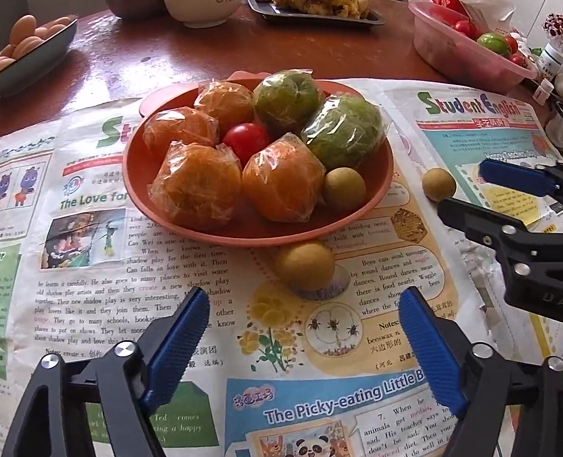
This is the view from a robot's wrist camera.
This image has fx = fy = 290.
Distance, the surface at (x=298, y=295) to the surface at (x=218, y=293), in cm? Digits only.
3.9
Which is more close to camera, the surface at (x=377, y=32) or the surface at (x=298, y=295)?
surface at (x=298, y=295)
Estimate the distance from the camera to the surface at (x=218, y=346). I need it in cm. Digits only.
12.4
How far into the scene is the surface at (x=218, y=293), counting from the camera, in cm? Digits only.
13.5
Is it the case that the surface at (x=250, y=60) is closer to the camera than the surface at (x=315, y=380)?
no
